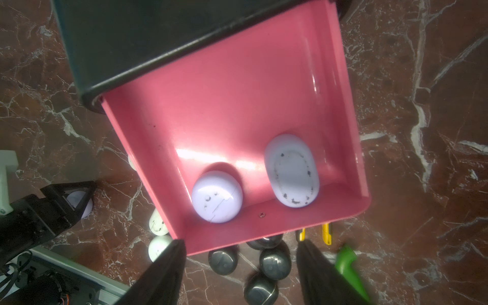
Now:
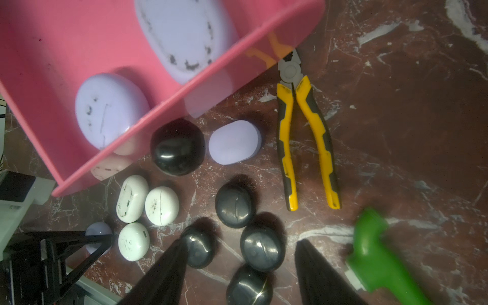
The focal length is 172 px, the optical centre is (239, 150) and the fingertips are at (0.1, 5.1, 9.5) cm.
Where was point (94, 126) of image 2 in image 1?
[208, 208]
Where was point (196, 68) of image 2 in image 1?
[297, 203]
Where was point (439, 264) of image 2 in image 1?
[377, 278]
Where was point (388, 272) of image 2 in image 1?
[352, 284]
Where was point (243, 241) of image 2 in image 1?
[262, 259]
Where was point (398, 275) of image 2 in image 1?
[356, 284]
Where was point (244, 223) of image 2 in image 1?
[265, 247]
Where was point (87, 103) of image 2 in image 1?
[208, 194]
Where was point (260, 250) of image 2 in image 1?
[275, 266]
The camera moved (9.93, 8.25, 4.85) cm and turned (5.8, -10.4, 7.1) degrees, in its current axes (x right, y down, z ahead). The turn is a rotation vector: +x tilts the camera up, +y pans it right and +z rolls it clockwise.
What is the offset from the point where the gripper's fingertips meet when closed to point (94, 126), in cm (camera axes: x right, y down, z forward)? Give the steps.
Match in image 1: (208, 208)
Lens distortion: small
Without the rotation = (208, 208) rotated by (-5.8, 10.4, -7.1) degrees = (248, 229)
Shift in x = 248 − 94 = 154 px
Pixels from centre = 248 − 239 = 9 px
Depth = (focal length × move right − pixels from centre × move ahead) ÷ shift = (172 × 9.93 − 9 × 4.85) ÷ 154 = (1707.96 − 43.65) ÷ 154 = 1664.31 ÷ 154 = 10.8 cm
Right of the camera = (x − centre x) × depth ÷ focal length = (94 − 239) × 10.8 ÷ 172 = -9.1 cm
Down from the camera = (y − centre y) × depth ÷ focal length = (126 − 150) × 10.8 ÷ 172 = -1.5 cm
From the fingertips = (right, down, depth) − fingertips = (-9.1, -1.5, 10.8) − (0.1, 5.1, 9.5) = (-9.2, -6.6, 1.3) cm
Would the fingertips close on that exact spot? no
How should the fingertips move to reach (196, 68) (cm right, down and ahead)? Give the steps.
Match in image 1: (297, 203)
Lens distortion: small
Without the rotation = (297, 203) rotated by (-5.8, 10.4, -7.1) degrees = (346, 218)
Shift in x = 346 − 196 = 150 px
Pixels from centre = 346 − 239 = 107 px
Depth = (focal length × move right − pixels from centre × move ahead) ÷ shift = (172 × 9.93 − 107 × 4.85) ÷ 150 = (1707.96 − 518.95) ÷ 150 = 1189.01 ÷ 150 = 7.9 cm
Right of the camera ≈ -2.0 cm
Down from the camera ≈ -3.5 cm
From the fingertips = (right, down, depth) − fingertips = (-2.0, -3.5, 7.9) − (0.1, 5.1, 9.5) = (-2.1, -8.6, -1.6) cm
Would the fingertips close on that exact spot? no
